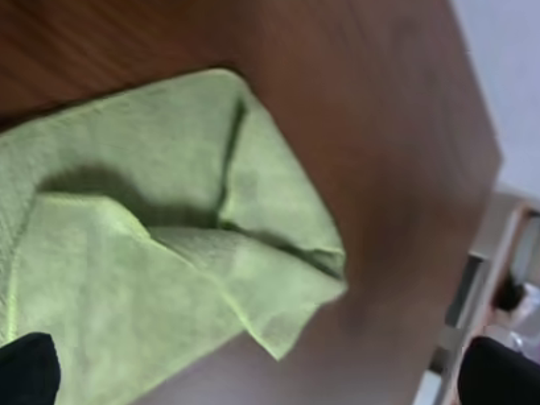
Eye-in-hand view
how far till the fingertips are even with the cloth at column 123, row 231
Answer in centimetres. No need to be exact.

Approximately 12 centimetres

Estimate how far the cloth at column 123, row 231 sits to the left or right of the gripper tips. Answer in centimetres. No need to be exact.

Left: 7 centimetres

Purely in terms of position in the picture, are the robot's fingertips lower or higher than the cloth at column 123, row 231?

Lower

